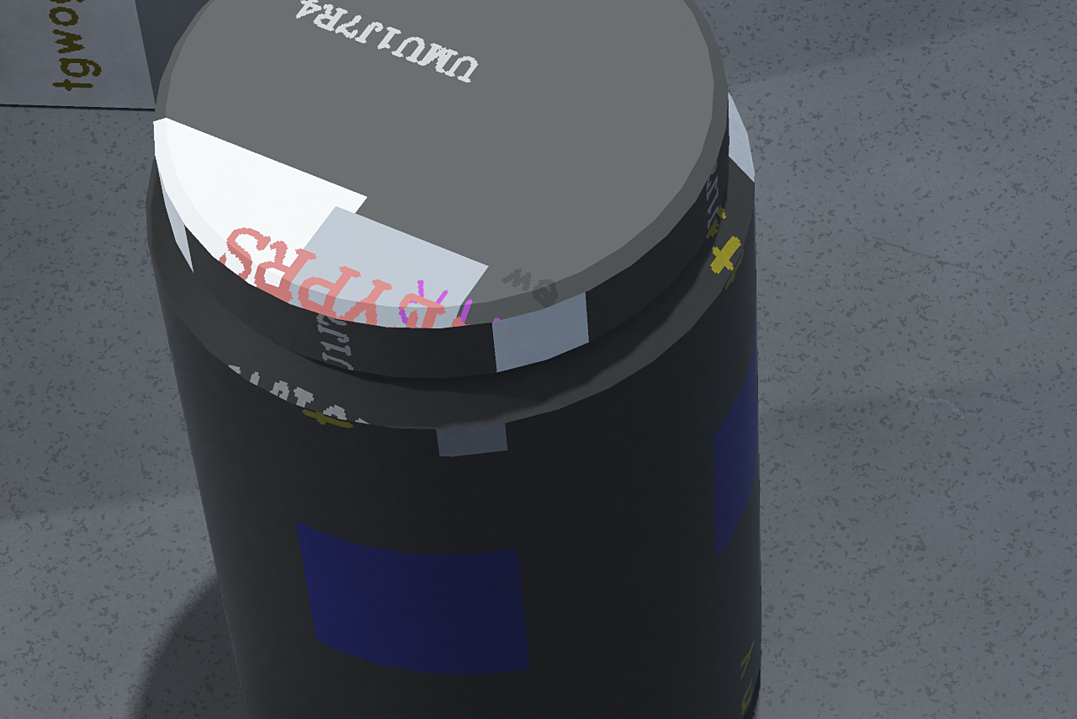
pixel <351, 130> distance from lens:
54 centimetres.
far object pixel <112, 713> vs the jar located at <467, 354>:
Pixel <112, 713>.
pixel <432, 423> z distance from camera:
53 centimetres.
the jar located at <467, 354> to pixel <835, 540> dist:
16 centimetres.
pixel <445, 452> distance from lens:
54 centimetres.
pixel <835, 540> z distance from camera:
67 centimetres.
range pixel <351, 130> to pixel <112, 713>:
15 centimetres.
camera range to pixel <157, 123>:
54 centimetres.
